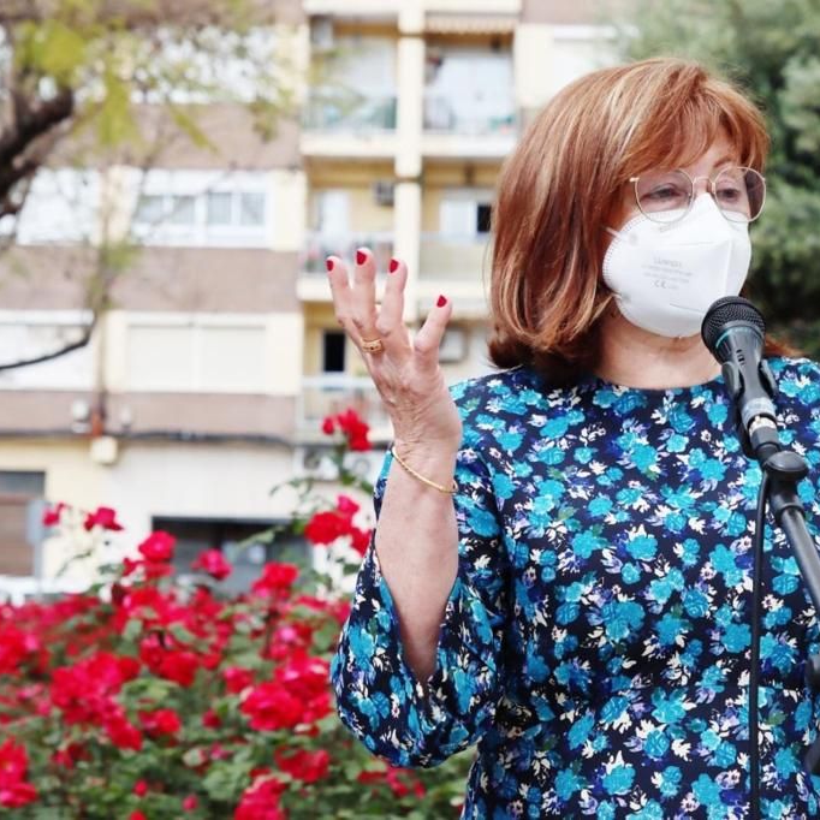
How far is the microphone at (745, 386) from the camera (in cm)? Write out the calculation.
Opposite edges: (719, 298), (779, 446)
True size parallel to the image plane ≈ 18.5 cm
Size in the image = sqrt((779 - 719)^2 + (446 - 298)^2) = 160 px
Focal length ≈ 1670 px
Depth = focal length * true size / size in the image = 1670 * 18.5 / 160 = 193.1 cm
